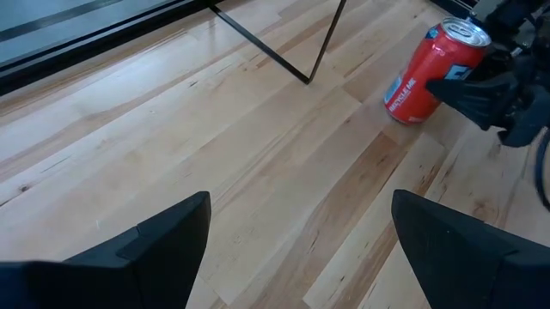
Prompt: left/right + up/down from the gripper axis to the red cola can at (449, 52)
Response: right 6.9 inches, then up 2.4 inches

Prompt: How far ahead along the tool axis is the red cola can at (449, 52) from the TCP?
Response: 8.7 inches

